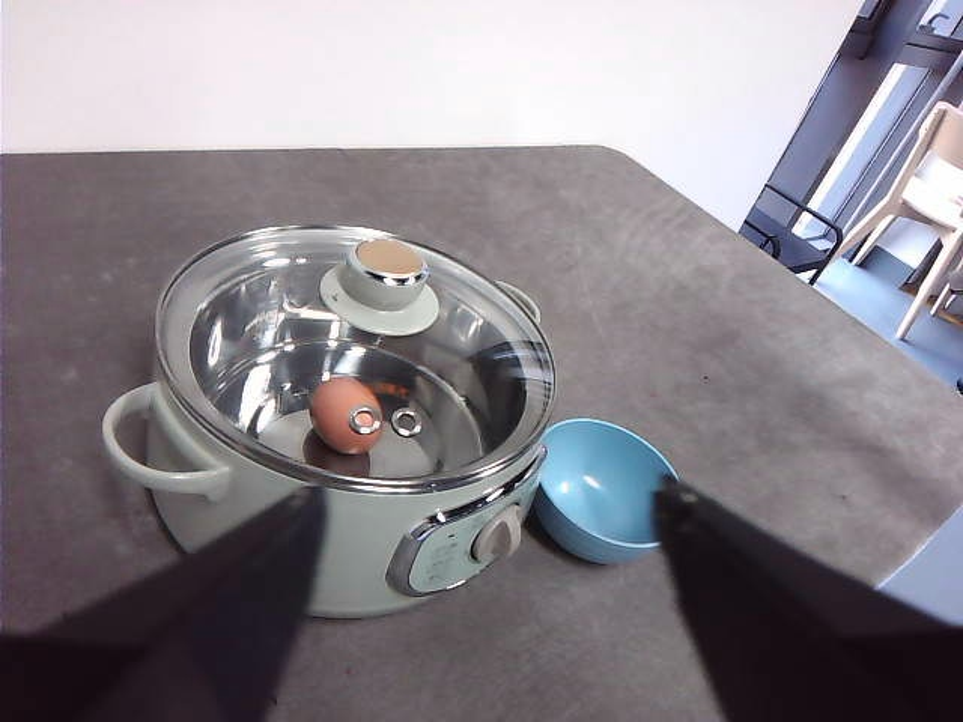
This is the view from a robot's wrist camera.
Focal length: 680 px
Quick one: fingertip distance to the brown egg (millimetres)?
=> 337 millimeters.
